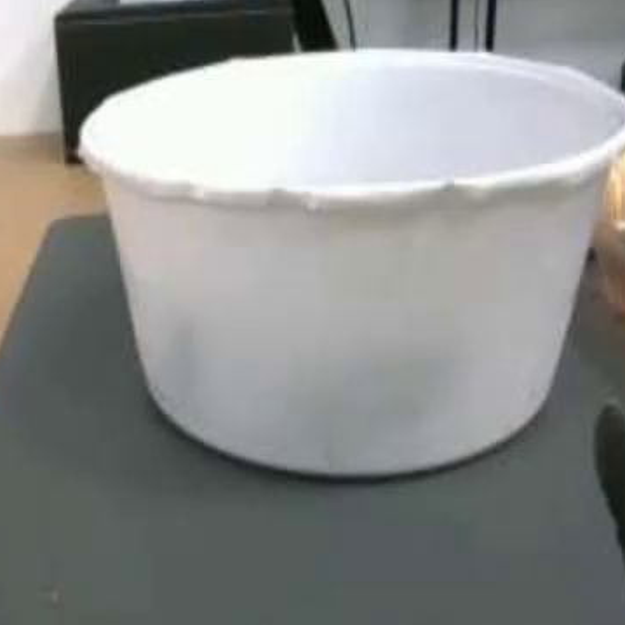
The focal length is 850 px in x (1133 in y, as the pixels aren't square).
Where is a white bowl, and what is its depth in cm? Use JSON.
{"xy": [357, 230], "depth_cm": 28.3}
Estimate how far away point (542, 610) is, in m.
0.27
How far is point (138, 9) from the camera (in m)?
0.70
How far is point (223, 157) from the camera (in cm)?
46.4
